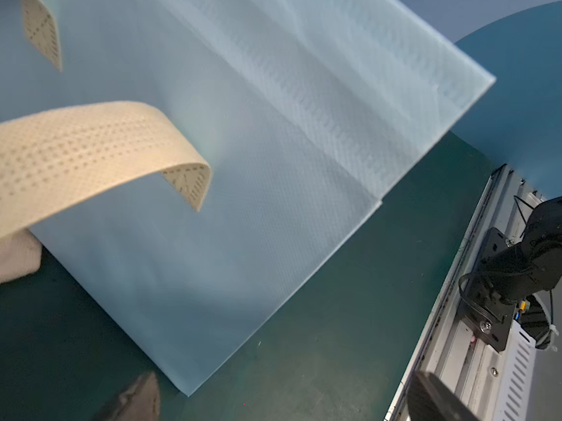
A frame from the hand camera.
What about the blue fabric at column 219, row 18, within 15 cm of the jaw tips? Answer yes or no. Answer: Yes
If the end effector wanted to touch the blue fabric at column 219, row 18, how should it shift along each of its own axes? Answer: 2.0 cm to the left, 8.7 cm up, 4.5 cm forward
